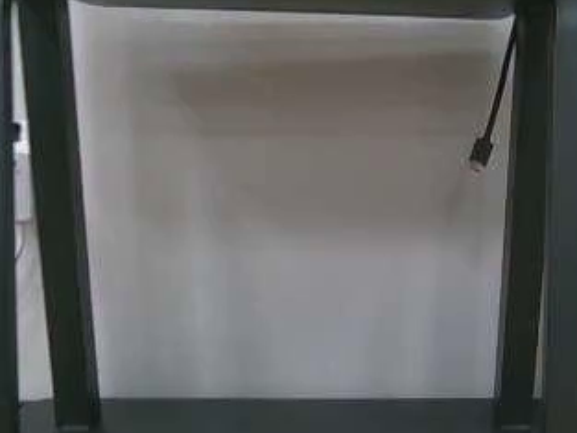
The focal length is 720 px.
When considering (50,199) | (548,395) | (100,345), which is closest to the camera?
(548,395)

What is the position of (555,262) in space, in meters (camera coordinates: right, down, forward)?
(0.242, 0.041, 0.630)

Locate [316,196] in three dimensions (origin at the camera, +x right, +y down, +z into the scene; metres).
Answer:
(0.037, -0.024, 0.932)

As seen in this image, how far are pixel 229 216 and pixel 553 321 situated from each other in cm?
45.9

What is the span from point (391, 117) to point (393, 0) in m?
0.193

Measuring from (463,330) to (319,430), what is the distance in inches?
9.46

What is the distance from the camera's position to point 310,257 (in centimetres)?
94.4

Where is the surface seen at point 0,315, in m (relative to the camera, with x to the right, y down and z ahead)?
(-0.252, 0.090, 0.672)

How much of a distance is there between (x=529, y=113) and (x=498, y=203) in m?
0.164

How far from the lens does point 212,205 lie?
949 mm

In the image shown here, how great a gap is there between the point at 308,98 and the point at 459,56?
0.630 feet

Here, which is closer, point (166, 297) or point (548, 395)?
point (548, 395)

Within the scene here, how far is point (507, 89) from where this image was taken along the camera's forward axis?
874 millimetres

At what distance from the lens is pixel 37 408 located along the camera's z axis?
0.928m

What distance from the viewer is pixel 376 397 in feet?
3.177

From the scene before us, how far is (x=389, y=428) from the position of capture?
840 millimetres

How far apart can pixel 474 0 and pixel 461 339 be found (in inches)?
17.30

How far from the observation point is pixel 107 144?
3.131 ft

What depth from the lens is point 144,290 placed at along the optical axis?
97.6 cm

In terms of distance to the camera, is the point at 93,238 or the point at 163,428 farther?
the point at 93,238

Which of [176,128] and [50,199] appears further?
[176,128]

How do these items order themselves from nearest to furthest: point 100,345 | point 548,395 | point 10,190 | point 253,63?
point 548,395 → point 10,190 → point 253,63 → point 100,345

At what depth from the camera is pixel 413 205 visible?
0.920 metres
